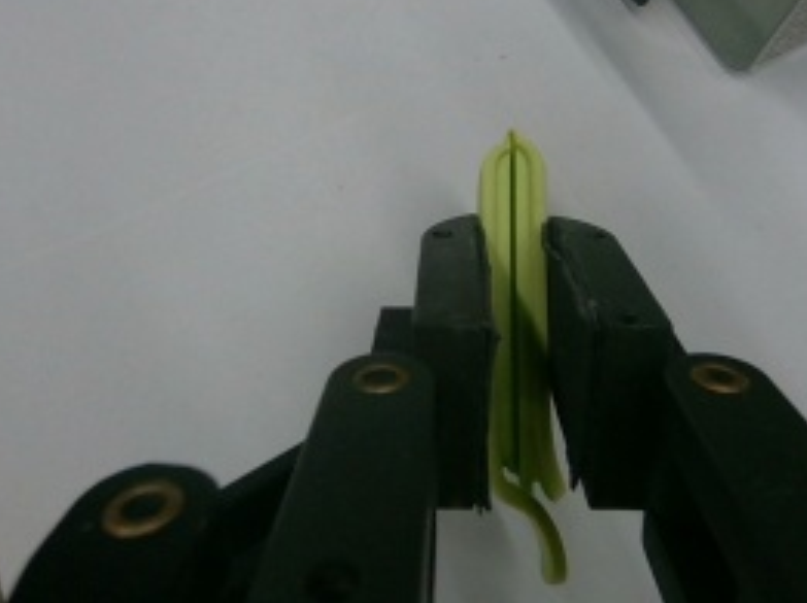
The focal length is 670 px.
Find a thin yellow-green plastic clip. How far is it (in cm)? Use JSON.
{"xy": [524, 459], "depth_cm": 9.0}
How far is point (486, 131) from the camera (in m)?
0.141
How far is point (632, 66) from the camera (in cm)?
14.8
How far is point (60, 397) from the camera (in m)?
0.121
